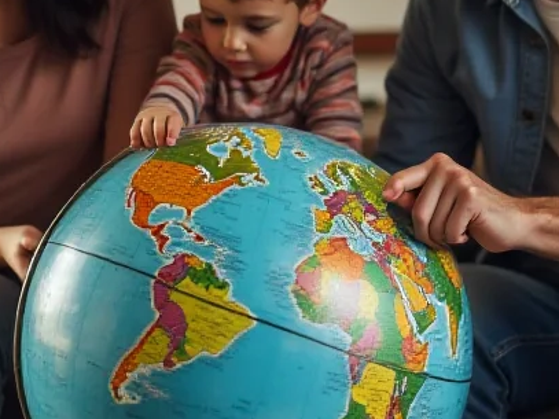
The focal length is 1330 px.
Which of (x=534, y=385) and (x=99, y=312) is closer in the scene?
(x=99, y=312)

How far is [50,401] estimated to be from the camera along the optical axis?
1.22 m

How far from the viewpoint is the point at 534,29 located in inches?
79.2

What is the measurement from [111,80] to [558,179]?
72cm

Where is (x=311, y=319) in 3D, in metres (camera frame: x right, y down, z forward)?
(0.03, 0.10, 1.16)

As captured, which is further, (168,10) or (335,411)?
(168,10)

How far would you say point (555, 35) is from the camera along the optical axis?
6.64 ft

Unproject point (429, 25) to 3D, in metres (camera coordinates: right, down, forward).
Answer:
(0.24, -0.30, 2.13)

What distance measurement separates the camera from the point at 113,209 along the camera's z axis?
4.06 ft

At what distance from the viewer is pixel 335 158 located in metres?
1.30

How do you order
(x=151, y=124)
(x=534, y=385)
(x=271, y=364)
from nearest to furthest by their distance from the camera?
(x=271, y=364), (x=151, y=124), (x=534, y=385)

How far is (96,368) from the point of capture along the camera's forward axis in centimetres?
117

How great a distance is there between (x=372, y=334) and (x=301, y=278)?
0.08 metres

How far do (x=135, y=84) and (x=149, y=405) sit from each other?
1.00 m

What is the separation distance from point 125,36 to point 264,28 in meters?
0.28

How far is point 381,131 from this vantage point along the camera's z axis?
2.17 m

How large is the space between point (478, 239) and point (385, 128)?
71 cm

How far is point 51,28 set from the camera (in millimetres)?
2095

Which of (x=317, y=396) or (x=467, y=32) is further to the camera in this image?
(x=467, y=32)

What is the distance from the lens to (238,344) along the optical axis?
115cm

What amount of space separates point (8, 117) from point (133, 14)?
0.26 metres

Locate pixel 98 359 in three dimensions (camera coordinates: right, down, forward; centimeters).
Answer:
(-16, 13, 117)

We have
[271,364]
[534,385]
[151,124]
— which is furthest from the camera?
[534,385]
